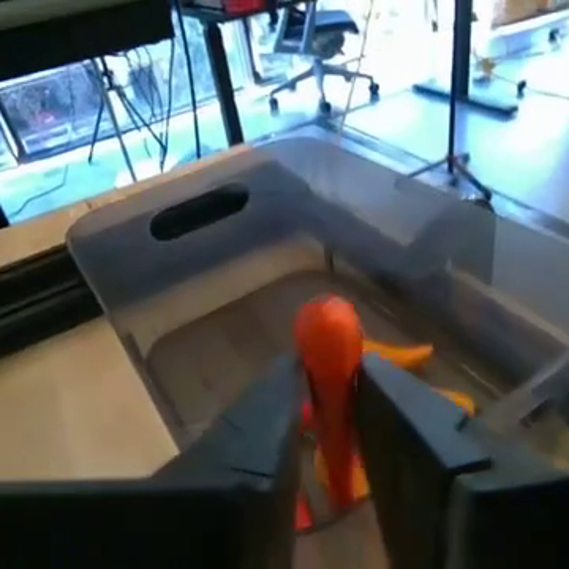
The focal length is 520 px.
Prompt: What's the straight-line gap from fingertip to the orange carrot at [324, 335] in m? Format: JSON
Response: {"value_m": 0.012}

